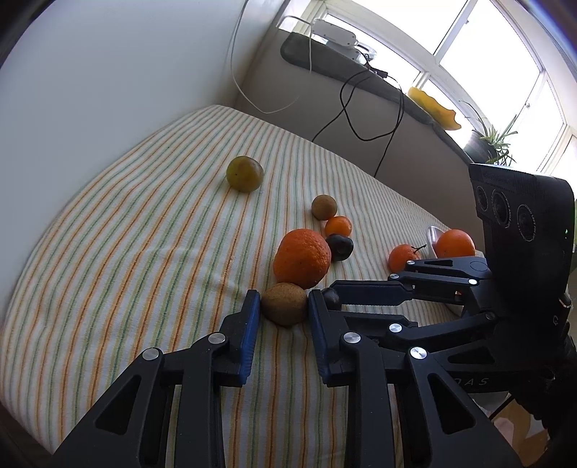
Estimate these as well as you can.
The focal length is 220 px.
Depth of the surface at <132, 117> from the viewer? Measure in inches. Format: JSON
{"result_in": 5.7}

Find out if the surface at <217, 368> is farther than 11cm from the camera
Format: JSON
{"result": false}

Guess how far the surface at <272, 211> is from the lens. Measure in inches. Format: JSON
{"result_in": 7.5}

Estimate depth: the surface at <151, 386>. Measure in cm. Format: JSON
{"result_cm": 4.8}

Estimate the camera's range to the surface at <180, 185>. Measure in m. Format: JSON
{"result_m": 0.162}

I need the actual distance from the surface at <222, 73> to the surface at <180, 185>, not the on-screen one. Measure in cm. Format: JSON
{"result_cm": 26.4}

